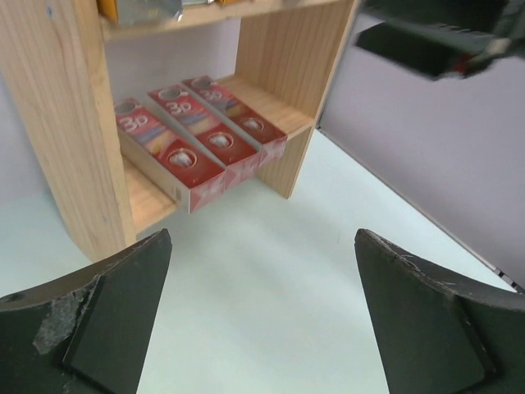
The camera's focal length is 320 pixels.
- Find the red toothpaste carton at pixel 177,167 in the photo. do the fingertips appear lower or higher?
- Lower
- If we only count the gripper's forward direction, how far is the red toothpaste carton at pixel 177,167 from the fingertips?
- 17.8 cm
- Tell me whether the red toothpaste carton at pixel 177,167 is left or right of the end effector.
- Left
